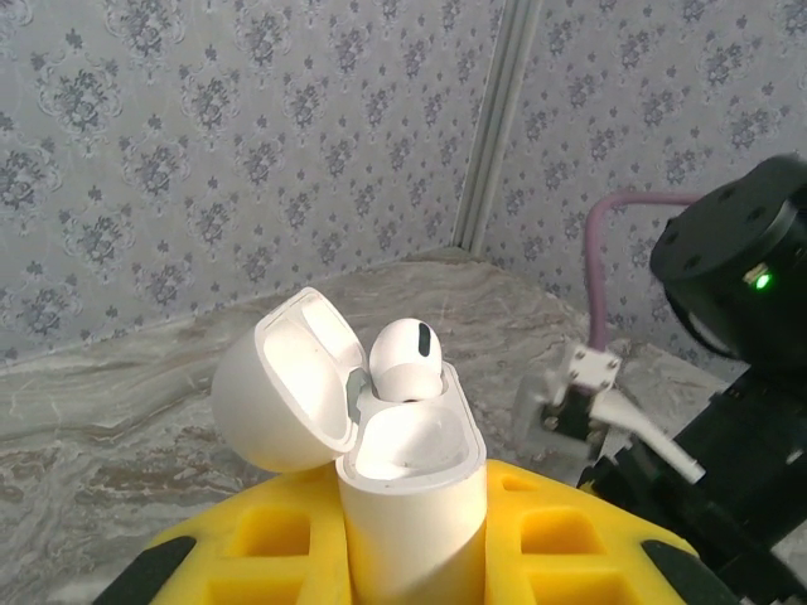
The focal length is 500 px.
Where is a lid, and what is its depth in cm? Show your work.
Location: (286, 383)
Edge pixels: (250, 332), (341, 454)
Span in the image = sqrt((341 - 250)^2 + (454 - 332)^2) = 152 px
Physical span: about 2.1 cm
Depth = focal length * physical span / span in the image = 500 * 2.1 / 152 = 6.9 cm
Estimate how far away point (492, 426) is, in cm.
48.8
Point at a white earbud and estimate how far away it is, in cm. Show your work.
Location: (407, 352)
Edge pixels: (370, 360), (441, 360)
Span in the image = 441 - 370 = 71 px
Physical span: about 1.4 cm
Depth = focal length * physical span / span in the image = 500 * 1.4 / 71 = 9.9 cm
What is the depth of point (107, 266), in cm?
49.7
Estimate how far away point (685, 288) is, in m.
0.193
